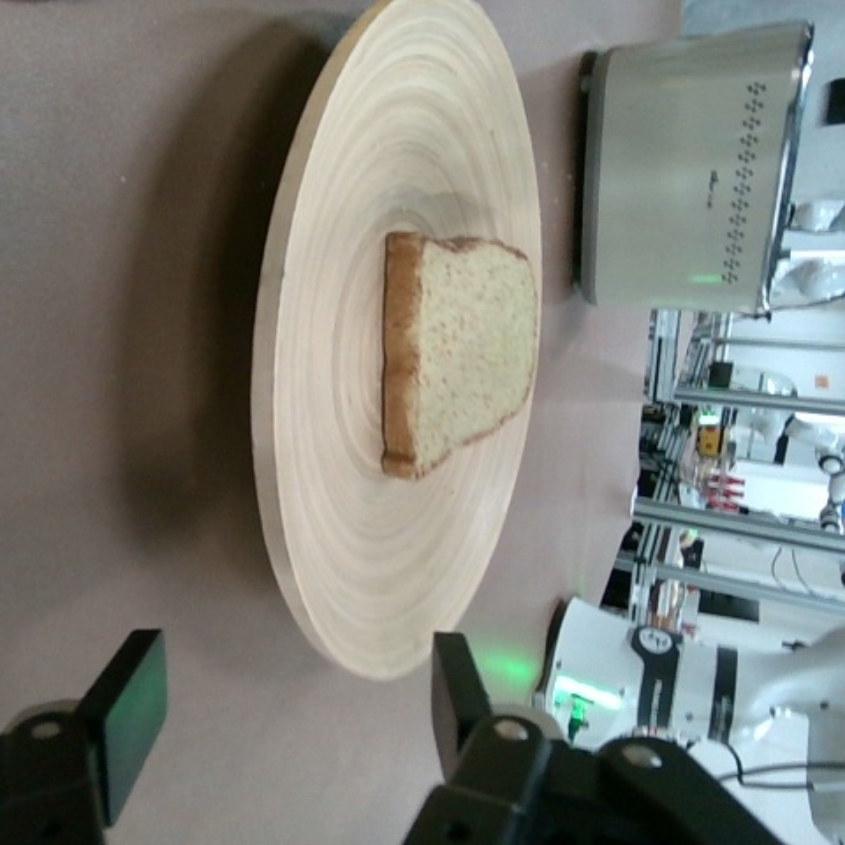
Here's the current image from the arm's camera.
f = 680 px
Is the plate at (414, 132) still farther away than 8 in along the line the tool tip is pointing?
No
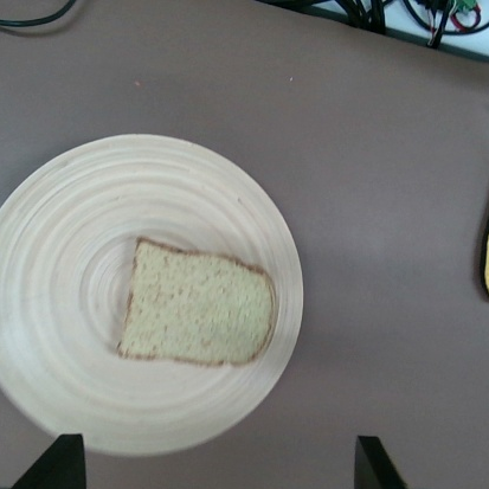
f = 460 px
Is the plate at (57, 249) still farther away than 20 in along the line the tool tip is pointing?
No
